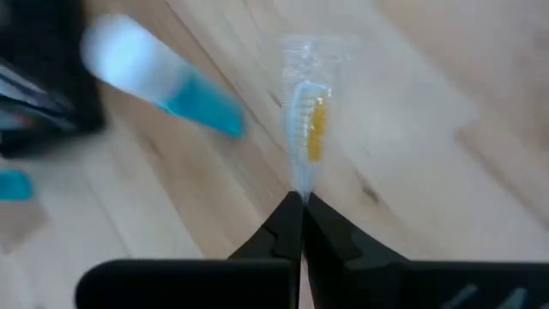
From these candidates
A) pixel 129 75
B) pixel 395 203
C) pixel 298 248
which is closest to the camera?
pixel 298 248

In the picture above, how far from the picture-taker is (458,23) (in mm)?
153

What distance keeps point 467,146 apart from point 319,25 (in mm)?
109

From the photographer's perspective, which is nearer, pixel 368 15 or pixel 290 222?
pixel 290 222

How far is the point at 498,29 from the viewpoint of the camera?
0.148m

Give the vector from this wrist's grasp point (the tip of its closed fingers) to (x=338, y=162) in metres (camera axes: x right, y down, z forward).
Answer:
(0.026, -0.014, 0.049)

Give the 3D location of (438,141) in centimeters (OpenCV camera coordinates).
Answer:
(8.8, -0.8, 14.7)

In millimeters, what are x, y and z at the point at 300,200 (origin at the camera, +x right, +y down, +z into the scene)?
(9, 15, 95)

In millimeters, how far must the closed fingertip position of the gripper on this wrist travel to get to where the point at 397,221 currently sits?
68

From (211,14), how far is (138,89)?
119 millimetres

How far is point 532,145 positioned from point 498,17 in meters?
0.071

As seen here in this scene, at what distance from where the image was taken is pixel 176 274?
1.37 inches

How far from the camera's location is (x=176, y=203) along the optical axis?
178 mm

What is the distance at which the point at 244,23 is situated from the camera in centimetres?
18.4

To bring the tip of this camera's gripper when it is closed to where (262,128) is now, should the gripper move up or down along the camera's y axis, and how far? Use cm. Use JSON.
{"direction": "up", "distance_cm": 3.5}

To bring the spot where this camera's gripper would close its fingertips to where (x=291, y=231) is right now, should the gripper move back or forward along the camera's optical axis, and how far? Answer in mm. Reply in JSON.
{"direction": "back", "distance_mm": 37}

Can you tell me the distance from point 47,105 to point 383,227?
0.206 meters

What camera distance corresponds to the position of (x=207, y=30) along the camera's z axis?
0.191 m

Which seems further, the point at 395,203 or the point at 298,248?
the point at 395,203

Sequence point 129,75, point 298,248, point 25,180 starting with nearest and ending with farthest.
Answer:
1. point 298,248
2. point 129,75
3. point 25,180

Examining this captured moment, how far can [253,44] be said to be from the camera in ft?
0.593

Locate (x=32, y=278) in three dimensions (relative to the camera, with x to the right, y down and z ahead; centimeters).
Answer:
(-17.2, 8.8, 19.7)

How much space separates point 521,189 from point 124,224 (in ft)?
0.752

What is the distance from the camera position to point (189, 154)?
0.181 meters

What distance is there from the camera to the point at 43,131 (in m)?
0.186

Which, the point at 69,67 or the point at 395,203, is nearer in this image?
the point at 395,203

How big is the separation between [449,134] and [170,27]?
7.58 inches
